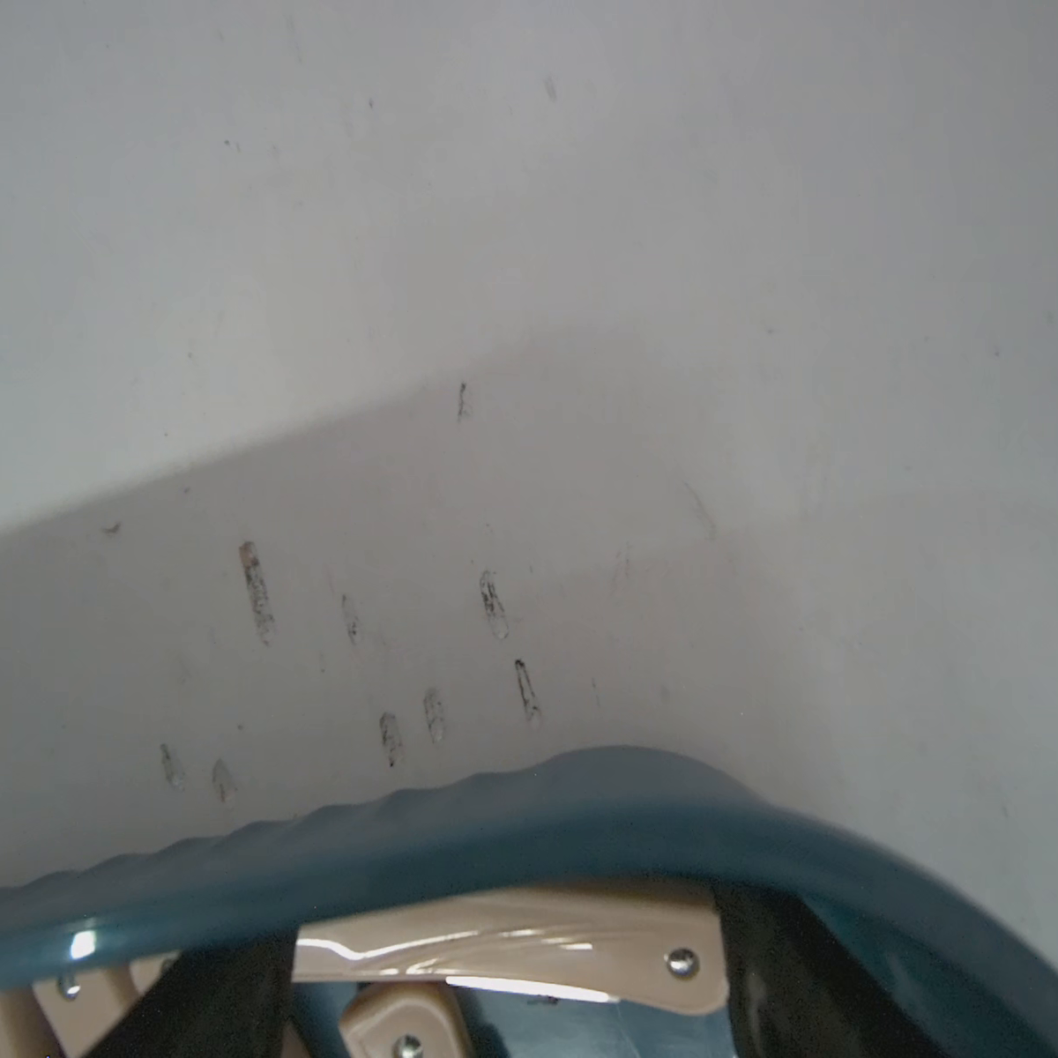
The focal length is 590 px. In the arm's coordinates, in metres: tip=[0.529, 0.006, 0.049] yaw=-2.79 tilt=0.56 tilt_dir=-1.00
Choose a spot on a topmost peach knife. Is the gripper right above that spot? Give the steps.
Topmost peach knife: at (506, 951)
Going straight down, the gripper lands at: (498, 819)
Gap right in the picture ~ 0.001 m
Gap up in the picture ~ -0.016 m
Picture right, in the arm's axes = (cos(yaw), sin(yaw)) = (cos(-2.79), sin(-2.79)) = (-0.939, -0.344)
Picture up, in the arm's axes = (-sin(yaw), cos(yaw)) = (0.344, -0.939)
Move = gap right * picture right + gap up * picture up = 0.001 * (-0.939, -0.344) + (-0.016) * (0.344, -0.939) = (-0.006, 0.015) m
New position = tip + move = (0.529, 0.006) + (-0.006, 0.015) = (0.523, 0.021) m
Length of the move = sqrt((-0.006)**2 + 0.015**2) = 0.016 m
Lined up (within 0.02 m)? 0.016 < 0.02, so yes
